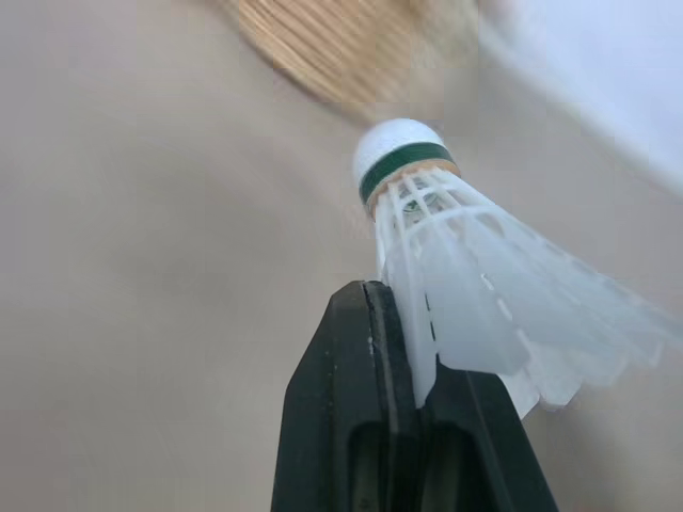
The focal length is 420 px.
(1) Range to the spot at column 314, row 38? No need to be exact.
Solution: 33 cm, roughly.
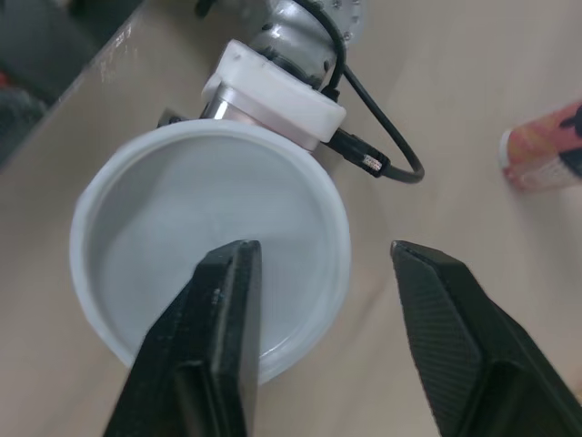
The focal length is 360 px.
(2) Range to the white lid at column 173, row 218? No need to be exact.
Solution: 9 cm, roughly.
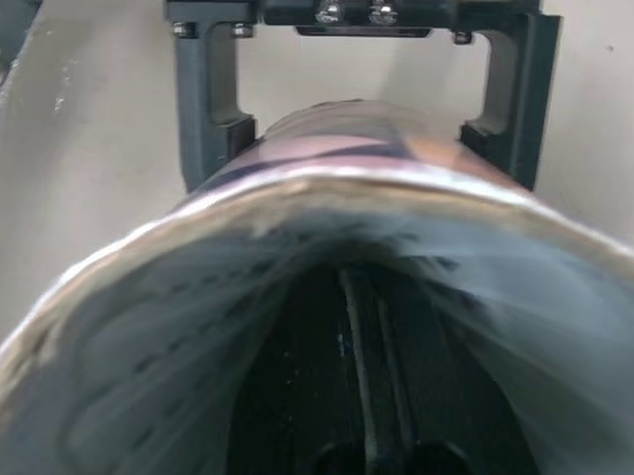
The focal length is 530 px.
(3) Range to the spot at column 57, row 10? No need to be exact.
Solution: 22 cm, roughly.
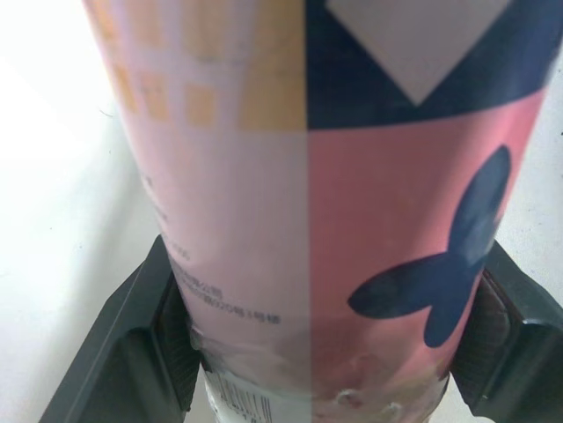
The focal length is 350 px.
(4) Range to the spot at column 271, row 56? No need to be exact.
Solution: 4 cm, roughly.
